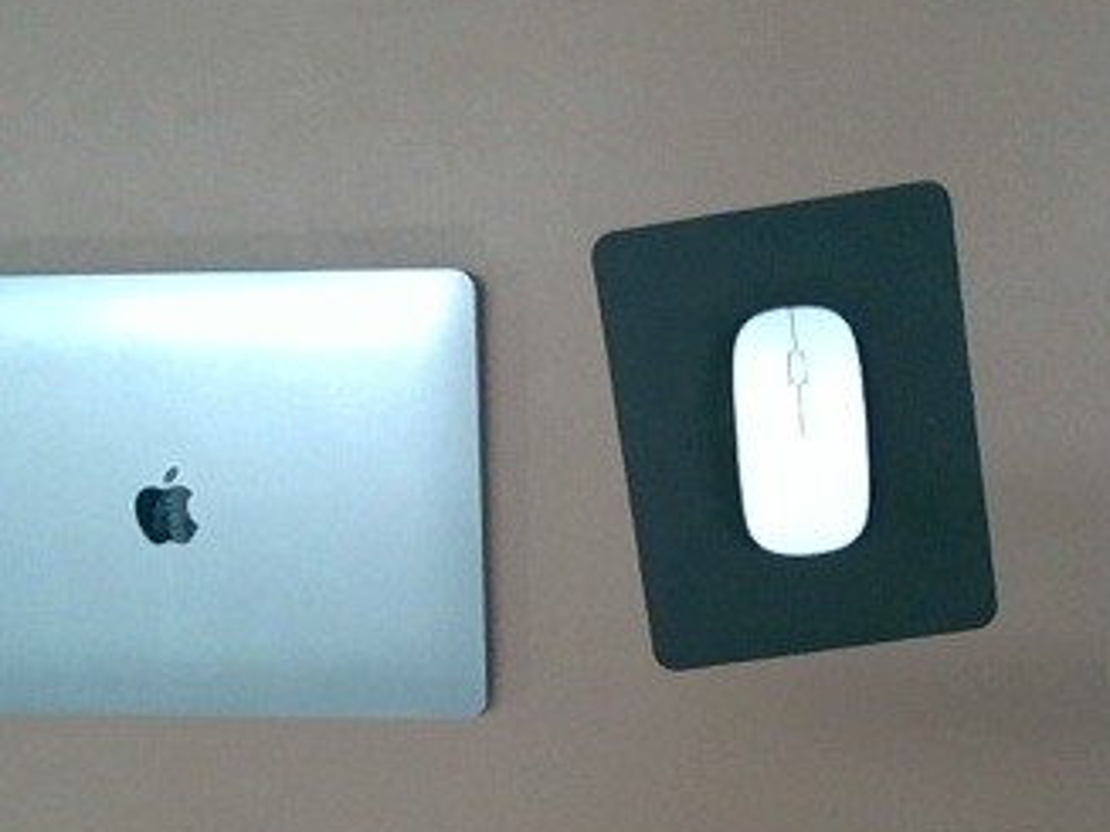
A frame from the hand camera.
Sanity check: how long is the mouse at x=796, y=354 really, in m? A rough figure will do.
It measures roughly 0.11 metres.
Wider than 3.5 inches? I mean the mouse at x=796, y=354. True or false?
False.
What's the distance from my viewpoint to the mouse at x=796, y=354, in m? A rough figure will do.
It's 0.58 metres away.
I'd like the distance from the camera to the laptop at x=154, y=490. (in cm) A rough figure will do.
62 centimetres, roughly.
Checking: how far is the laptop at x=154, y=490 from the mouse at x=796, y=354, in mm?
308 millimetres or so.
